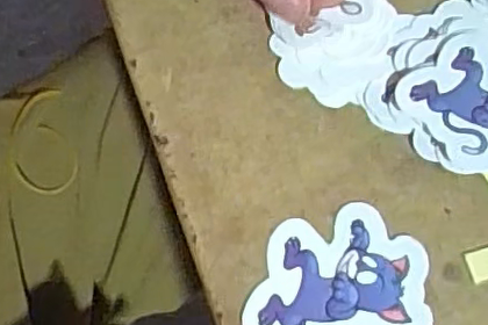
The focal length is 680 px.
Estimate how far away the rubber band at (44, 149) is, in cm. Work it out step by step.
Edges: (36, 91), (56, 195)
Physical span ≈ 6.4 cm
Span in pixels = √((56 - 36)² + (195 - 91)²) = 106 px
Distance = focal length · physical span / span in pixels = 680 · 6.4 / 106 = 41.1 cm
